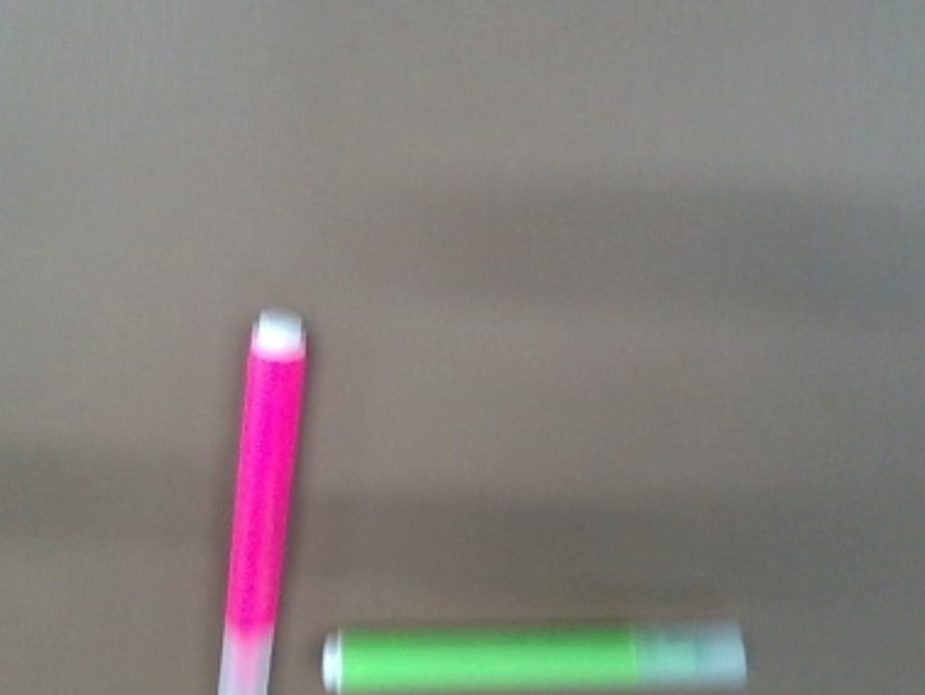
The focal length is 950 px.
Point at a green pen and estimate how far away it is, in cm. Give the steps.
Position in the image: (370, 659)
Opposite edges: (323, 662), (744, 656)
Size in the image = √((744 − 323)² + (662 − 656)²) = 421 px
Physical size ≈ 13.5 cm
Depth = focal length × physical size / size in the image = 950 × 13.5 / 421 = 30.5 cm
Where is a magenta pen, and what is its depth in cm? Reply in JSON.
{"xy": [277, 358], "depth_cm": 26.3}
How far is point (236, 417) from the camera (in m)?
0.28
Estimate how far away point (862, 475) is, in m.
0.29
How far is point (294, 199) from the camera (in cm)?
25.8
